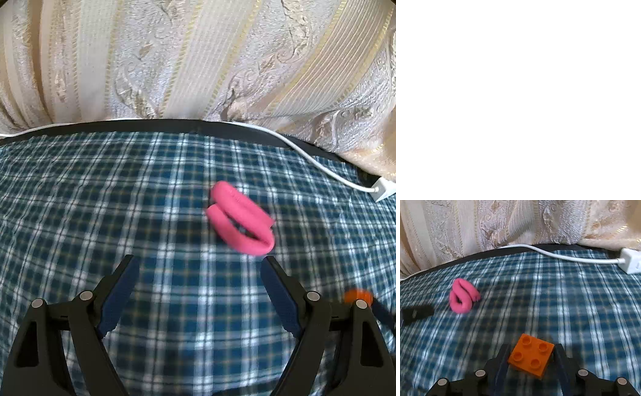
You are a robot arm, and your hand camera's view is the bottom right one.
distance camera the blue checked cloth @ (608, 323)
Answer: approximately 13.4cm
Depth to the orange four-stud brick @ (531, 358), please.
Answer: approximately 9.8cm
Compute the depth of the spot at pixel (471, 306) in camera coordinates.
Answer: approximately 19.1cm
Which is nearer in depth, the spot at pixel (432, 362) or the spot at pixel (553, 205)?
Answer: the spot at pixel (432, 362)
Work out how far the spot at pixel (521, 312) is from the camera's viewpoint.
Answer: approximately 17.3cm
